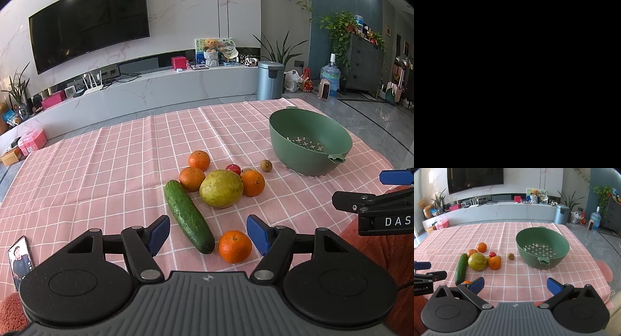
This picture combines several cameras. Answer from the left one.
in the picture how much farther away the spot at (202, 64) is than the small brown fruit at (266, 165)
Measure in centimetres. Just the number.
130.1
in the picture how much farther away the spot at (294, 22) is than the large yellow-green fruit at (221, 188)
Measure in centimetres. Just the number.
128.7
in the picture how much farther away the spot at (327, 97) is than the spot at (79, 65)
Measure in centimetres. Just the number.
41.8
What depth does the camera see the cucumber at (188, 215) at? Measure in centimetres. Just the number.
26.6
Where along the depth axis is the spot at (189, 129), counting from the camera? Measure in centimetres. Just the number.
51.7
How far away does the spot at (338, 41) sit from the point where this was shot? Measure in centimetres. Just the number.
162.8
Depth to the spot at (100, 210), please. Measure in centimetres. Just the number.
31.5
